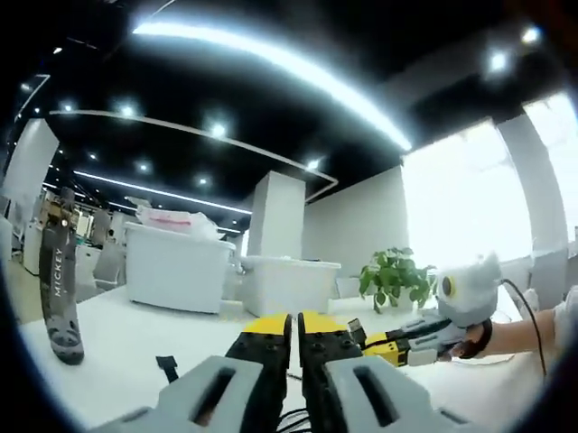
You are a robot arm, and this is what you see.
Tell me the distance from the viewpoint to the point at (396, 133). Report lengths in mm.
1997 millimetres
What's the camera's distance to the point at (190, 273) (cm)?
56.1 centimetres
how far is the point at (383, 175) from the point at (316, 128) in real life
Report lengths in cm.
141.0 centimetres
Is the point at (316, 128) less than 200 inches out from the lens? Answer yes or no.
yes
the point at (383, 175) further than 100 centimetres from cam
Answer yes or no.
yes
